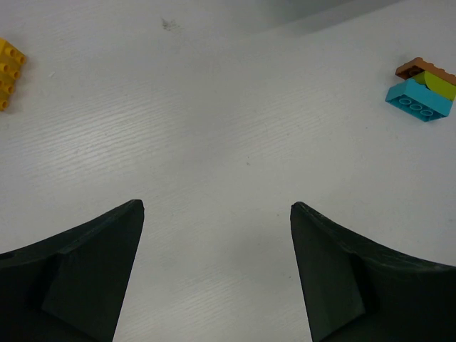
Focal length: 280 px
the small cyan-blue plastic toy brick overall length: 6.9 cm
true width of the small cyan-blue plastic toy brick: 3.8 cm
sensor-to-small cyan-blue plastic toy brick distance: 31.7 cm
